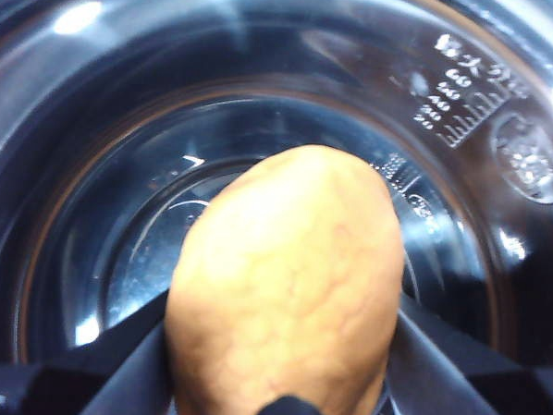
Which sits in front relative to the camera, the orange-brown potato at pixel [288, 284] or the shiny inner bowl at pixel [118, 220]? the orange-brown potato
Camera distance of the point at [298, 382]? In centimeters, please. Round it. approximately 10 cm
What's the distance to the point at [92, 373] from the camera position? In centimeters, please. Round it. approximately 8 cm
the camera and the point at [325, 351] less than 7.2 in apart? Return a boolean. true
